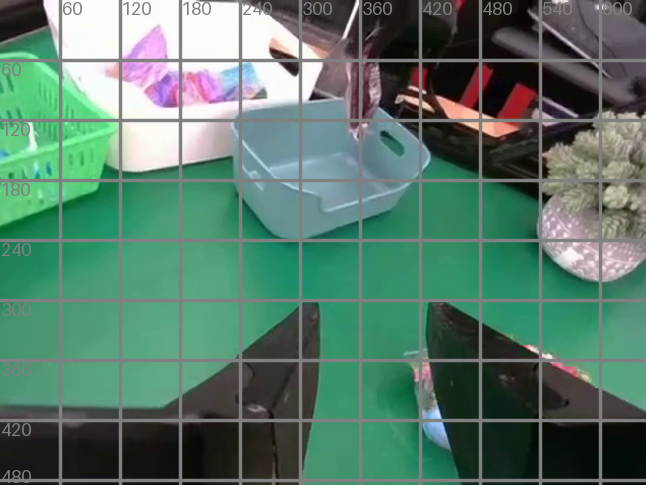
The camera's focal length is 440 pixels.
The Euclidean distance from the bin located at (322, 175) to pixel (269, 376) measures 0.34 meters.
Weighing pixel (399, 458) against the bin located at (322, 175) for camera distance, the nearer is pixel (399, 458).
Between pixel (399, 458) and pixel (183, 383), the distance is 0.13 meters.
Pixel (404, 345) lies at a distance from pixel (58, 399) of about 0.20 meters.
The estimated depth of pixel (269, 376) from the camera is 0.07 meters.
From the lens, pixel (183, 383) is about 0.24 meters away.
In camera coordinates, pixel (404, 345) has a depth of 0.29 meters.
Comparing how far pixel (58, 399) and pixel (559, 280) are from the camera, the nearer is pixel (58, 399).
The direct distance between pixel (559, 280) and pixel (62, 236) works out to 0.40 meters.
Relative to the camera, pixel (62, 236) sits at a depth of 0.28 meters.
